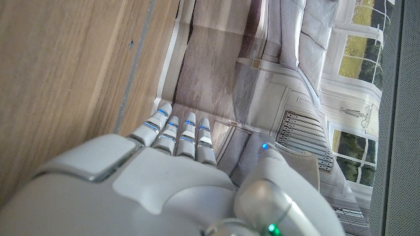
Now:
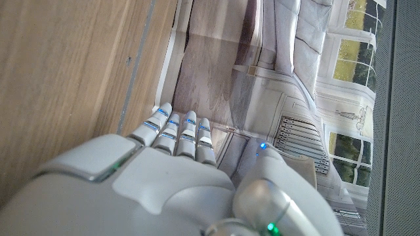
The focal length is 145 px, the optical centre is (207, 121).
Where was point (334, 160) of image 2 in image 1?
[337, 158]
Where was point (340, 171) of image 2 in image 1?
[344, 169]
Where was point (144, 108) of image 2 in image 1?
[145, 98]
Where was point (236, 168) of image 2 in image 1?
[238, 163]
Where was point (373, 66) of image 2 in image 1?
[380, 63]
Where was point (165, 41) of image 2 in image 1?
[168, 31]
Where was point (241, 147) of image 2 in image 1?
[243, 142]
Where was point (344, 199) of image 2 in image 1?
[347, 197]
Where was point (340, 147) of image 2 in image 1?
[344, 145]
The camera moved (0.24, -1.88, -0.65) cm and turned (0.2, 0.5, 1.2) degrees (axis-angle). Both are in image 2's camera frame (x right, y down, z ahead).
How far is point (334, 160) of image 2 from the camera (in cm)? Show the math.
Same point in image 1: (337, 158)
Lens distortion: small
Without the rotation = (337, 158) rotated by (-0.2, -0.5, -1.2) degrees = (336, 156)
Disparity in y = 156 − 160 = -4 px, too small to triangulate
Depth ≈ 57.7 cm
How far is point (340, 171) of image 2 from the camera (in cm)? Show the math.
Same point in image 1: (344, 169)
Lens distortion: small
Without the rotation = (344, 169) rotated by (-0.2, -0.5, -1.2) degrees = (343, 166)
Disparity in y = 166 − 171 = -5 px, too small to triangulate
Depth ≈ 57.5 cm
